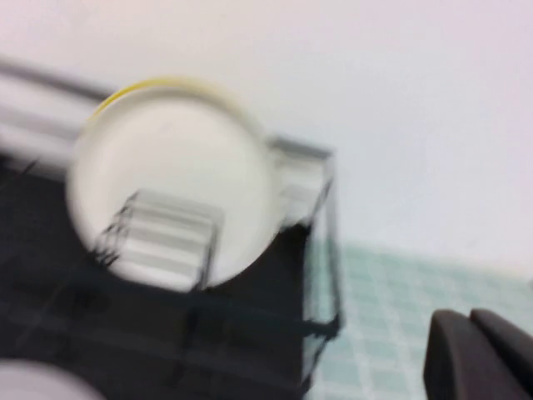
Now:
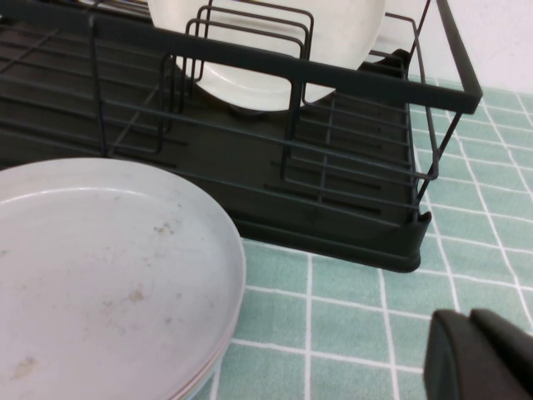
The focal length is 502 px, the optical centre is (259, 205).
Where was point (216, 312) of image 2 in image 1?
out of view
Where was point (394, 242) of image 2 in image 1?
out of view
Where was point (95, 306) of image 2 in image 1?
out of view
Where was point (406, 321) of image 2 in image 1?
out of view
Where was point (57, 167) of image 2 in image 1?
out of view
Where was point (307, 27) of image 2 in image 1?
[216, 221]
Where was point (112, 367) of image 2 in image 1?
out of view
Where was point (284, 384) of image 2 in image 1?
out of view
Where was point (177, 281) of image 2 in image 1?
out of view
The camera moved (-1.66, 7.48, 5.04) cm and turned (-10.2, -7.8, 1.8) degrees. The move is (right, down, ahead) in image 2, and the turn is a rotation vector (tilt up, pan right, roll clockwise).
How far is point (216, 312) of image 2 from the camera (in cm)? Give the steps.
Match in image 1: out of view, so can't triangulate
Depth ≈ 27.4 cm
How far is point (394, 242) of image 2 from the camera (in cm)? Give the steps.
Match in image 1: out of view, so can't triangulate
Depth ≈ 34.5 cm
